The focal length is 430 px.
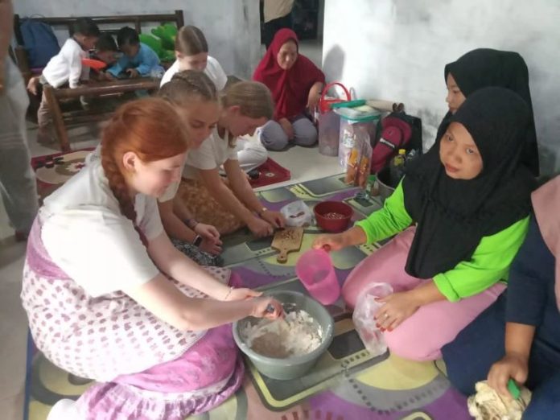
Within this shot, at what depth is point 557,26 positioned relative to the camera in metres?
1.53

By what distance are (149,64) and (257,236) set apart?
226 centimetres

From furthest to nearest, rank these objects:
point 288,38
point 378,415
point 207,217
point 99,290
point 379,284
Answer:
point 288,38 → point 207,217 → point 379,284 → point 378,415 → point 99,290

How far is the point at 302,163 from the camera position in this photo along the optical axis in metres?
2.51

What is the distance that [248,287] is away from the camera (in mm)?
1480

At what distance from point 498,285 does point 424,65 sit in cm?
134

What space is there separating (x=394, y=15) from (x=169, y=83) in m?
1.50

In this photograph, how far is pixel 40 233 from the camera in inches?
36.4

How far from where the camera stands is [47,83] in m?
2.74

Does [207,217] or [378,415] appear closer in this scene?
[378,415]

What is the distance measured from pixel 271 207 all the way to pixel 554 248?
4.14 ft

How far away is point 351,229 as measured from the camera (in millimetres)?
1355

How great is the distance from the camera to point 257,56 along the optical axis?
4.11 meters

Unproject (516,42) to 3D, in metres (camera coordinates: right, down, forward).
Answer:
(0.93, -0.66, 1.68)

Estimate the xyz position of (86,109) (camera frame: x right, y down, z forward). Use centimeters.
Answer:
(-145, -75, 320)

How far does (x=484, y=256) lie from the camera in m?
1.10

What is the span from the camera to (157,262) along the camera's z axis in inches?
45.2

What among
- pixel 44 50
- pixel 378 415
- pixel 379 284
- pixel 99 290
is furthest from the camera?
pixel 44 50

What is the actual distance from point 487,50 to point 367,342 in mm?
1149

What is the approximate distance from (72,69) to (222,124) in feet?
5.71

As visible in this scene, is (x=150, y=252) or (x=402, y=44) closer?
(x=150, y=252)

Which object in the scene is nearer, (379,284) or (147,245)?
(147,245)

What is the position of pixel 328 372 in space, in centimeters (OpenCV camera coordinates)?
(14, 45, 118)
